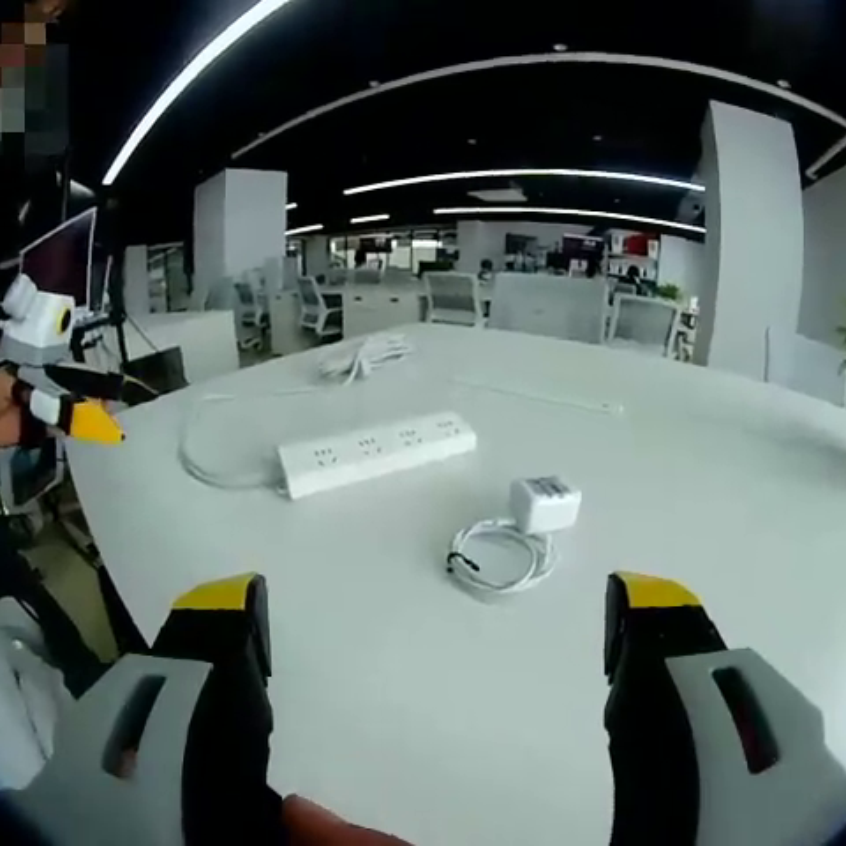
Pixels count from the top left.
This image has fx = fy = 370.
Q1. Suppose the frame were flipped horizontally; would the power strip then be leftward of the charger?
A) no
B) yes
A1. A

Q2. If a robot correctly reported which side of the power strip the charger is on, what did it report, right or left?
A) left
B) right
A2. B

